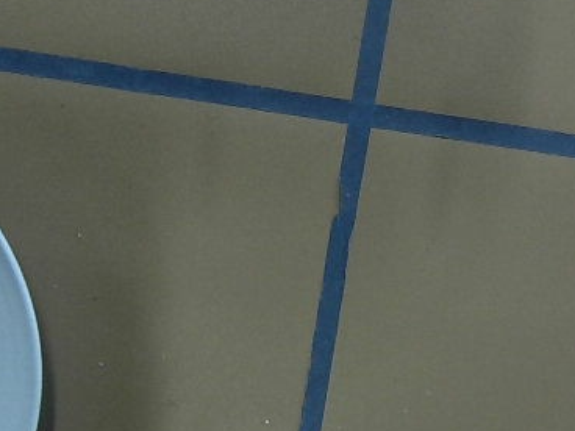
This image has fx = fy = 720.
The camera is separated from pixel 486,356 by 12.8 in.
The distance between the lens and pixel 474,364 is 12.8 in.
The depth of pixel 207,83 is 12.3 in.
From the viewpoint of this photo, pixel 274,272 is 12.5 in away.
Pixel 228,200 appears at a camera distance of 12.4 in.
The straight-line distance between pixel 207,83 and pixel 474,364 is 6.8 in.
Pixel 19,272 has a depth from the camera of 11.1 in.
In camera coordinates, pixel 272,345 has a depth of 12.6 in.
